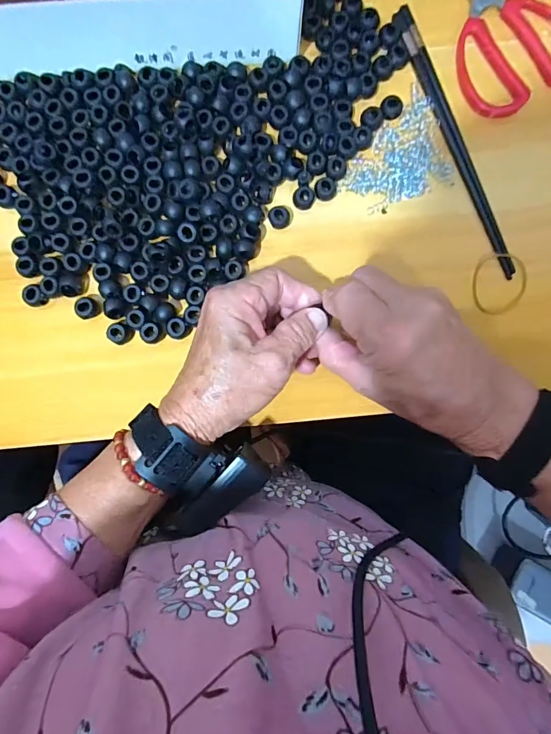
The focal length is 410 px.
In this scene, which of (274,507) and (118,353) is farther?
(118,353)

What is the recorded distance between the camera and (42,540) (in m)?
0.234

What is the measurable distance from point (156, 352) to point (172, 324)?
0.261ft

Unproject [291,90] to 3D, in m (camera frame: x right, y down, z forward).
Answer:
(0.013, -0.221, 0.332)

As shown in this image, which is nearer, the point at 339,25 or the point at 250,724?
the point at 250,724

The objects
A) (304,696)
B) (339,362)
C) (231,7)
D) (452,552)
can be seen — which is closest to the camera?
(304,696)

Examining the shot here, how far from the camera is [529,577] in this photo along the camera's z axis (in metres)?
0.491

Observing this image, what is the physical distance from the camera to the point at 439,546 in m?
0.402

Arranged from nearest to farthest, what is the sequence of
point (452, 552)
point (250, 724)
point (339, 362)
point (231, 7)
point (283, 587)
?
point (250, 724) < point (283, 587) < point (339, 362) < point (231, 7) < point (452, 552)

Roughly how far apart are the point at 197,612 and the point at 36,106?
383mm

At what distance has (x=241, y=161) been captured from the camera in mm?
327

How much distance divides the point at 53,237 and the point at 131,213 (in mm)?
64

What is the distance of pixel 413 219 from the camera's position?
13.42 inches

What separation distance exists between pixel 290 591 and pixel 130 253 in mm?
265

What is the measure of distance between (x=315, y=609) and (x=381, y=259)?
25.5 centimetres

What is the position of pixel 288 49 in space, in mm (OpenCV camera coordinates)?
(10, -254, 333)

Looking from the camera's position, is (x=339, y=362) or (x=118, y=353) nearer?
(x=339, y=362)

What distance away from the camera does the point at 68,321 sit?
1.137 feet

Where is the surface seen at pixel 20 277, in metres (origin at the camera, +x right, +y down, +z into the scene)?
(-0.207, -0.073, 0.336)

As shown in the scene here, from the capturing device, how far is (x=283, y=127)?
332 millimetres

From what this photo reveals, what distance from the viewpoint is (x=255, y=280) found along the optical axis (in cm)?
27.3

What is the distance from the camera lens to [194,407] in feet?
0.843

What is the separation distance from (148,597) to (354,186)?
32.2cm
